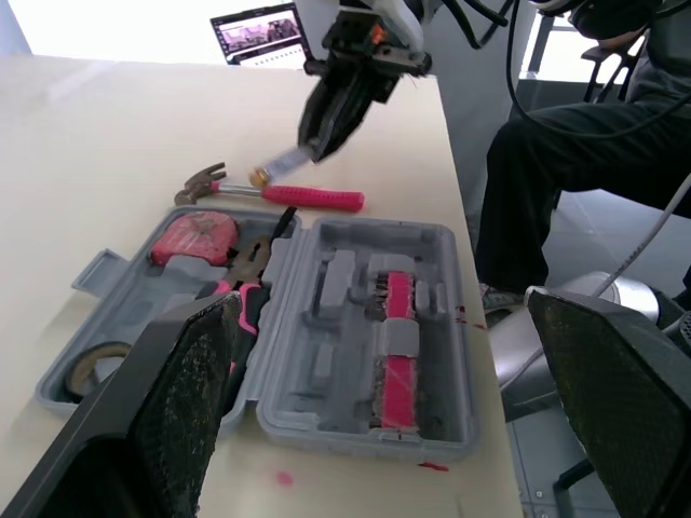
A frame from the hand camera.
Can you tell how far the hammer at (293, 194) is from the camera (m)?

Depth: 0.403 metres.

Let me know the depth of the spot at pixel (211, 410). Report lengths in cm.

The depth is 8.1 centimetres.

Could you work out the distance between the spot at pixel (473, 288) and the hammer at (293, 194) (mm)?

~187 millimetres

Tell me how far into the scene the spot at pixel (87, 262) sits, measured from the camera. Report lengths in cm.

It's roughly 33.5 centimetres from the lens.

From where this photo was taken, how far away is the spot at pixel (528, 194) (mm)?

Approximately 1029 millimetres.

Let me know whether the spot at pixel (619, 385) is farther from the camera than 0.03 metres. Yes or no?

Yes

